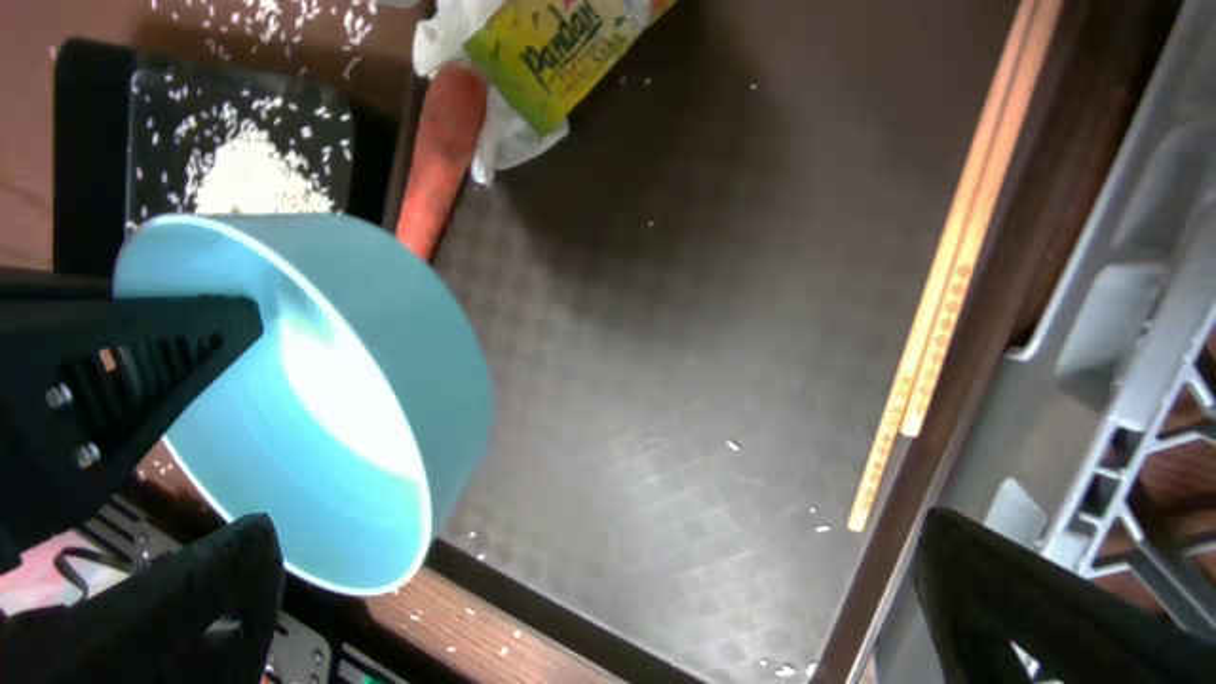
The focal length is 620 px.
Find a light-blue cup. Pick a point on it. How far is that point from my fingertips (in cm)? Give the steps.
Where the fingertips would meet: pixel (600, 564), depth: about 9.5 cm
Light-blue cup: pixel (331, 437), depth: about 23.8 cm
Forward = object depth - fingertip depth = 23.8 - 9.5 = 14.3 cm
Right of the fingertips: about -10.5 cm
Down from the fingertips: about 0.4 cm
Straight-line distance = sqrt(forward^2 + right^2 + down^2) = sqrt(14.3^2 + (-10.5)^2 + 0.4^2) = 17.7 cm
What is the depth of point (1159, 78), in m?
0.187
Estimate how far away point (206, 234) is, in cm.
17.9
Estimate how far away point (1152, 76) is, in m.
0.206
